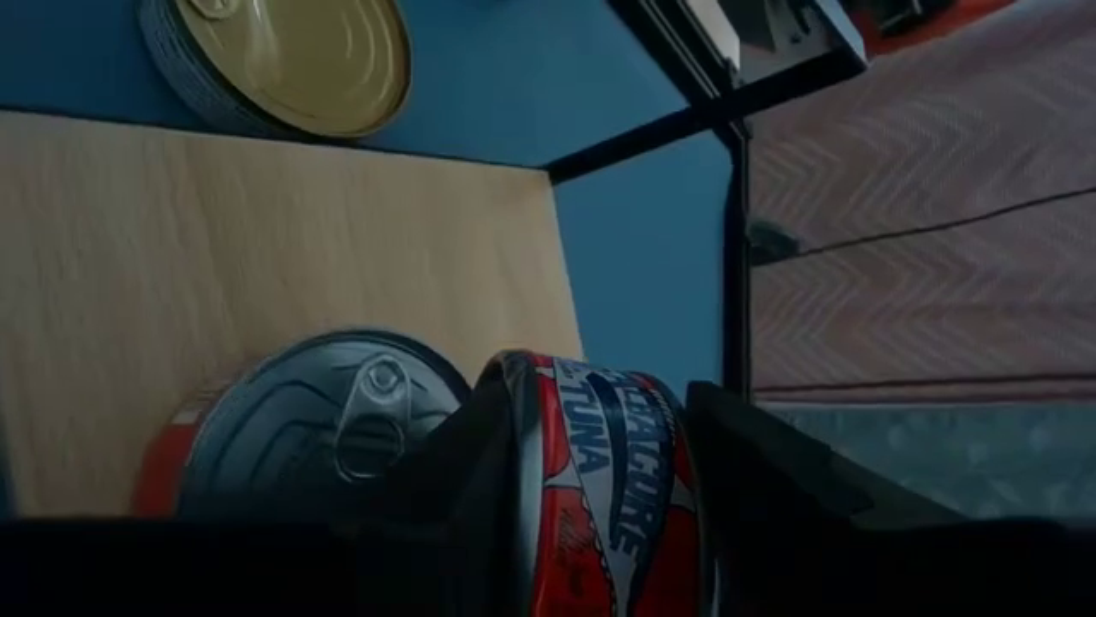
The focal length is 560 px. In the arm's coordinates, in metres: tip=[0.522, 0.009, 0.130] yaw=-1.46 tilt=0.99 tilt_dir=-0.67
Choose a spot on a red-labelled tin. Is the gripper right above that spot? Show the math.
Red-labelled tin: pixel (603, 489)
Where the gripper would land: (606, 406)
Offset right in the image ≈ -0.018 m
Offset up in the image ≈ -0.015 m
Image right, in the arm's axes = (cos(yaw), sin(yaw)) = (cos(-1.46), sin(-1.46)) = (0.111, -0.994)
Image up, in the arm's axes = (-sin(yaw), cos(yaw)) = (0.994, 0.111)
Move = offset right × image right + offset up × image up = -0.018 × (0.111, -0.994) + (-0.015) × (0.994, 0.111) = (-0.017, 0.016) m
New position = tip + move = (0.522, 0.009) + (-0.017, 0.016) = (0.505, 0.025) m
Length of the move = √((-0.017)² + 0.016²) = 0.023 m
Lined up (within 0.02 m)? 0.023 ≥ 0.02, so no
